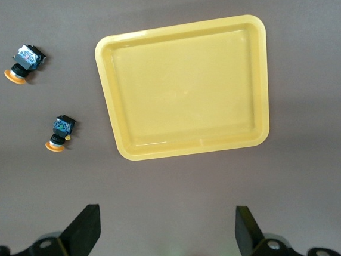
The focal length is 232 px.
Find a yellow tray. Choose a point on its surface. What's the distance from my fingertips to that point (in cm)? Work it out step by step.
Where the fingertips would meet: at (170, 210), depth ≈ 16.4 cm
Yellow tray: at (184, 87), depth ≈ 49.2 cm
Ahead = object depth − fingertip depth = 49.2 − 16.4 = 32.8 cm
Right of the fingertips ≈ 0.8 cm
Down from the fingertips ≈ -14.4 cm
Distance = √(ahead² + right² + down²) = √(32.8² + 0.8² + (-14.4)²) = 35.8 cm
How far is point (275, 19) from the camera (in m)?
0.449
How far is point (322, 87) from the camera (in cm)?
48.6
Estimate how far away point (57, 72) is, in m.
0.490
